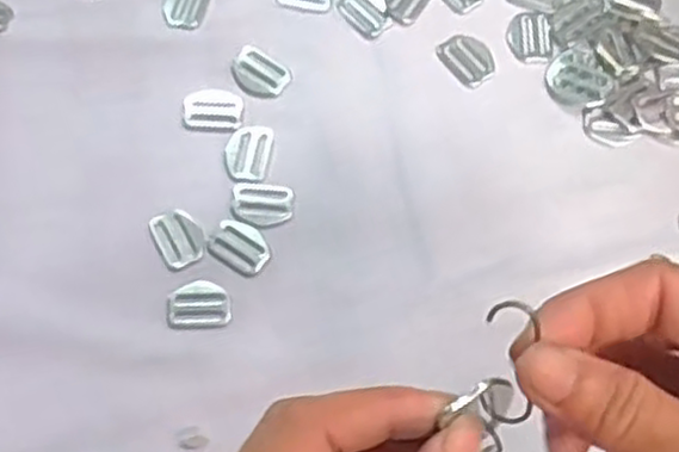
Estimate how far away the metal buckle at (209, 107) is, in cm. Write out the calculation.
Opposite edges: (182, 110), (243, 110)
Physical size ≈ 3.4 cm
Size in the image = 243 − 182 = 61 px
Focal length ≈ 860 px
Depth = focal length × physical size ÷ size in the image = 860 × 3.4 ÷ 61 = 47.9 cm
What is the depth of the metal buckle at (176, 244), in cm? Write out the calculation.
Opposite edges: (165, 213), (191, 265)
Physical size ≈ 3.1 cm
Size in the image = √((191 − 165)² + (265 − 213)²) = 58 px
Depth = focal length × physical size ÷ size in the image = 860 × 3.1 ÷ 58 = 46.0 cm
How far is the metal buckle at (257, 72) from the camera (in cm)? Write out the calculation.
Opposite edges: (234, 58), (282, 91)
Physical size ≈ 3.3 cm
Size in the image = √((282 − 234)² + (91 − 58)²) = 58 px
Depth = focal length × physical size ÷ size in the image = 860 × 3.3 ÷ 58 = 48.9 cm
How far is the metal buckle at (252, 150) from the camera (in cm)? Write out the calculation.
Opposite edges: (250, 126), (251, 182)
Physical size ≈ 3.1 cm
Size in the image = √((251 − 250)² + (182 − 126)²) = 56 px
Depth = focal length × physical size ÷ size in the image = 860 × 3.1 ÷ 56 = 47.6 cm
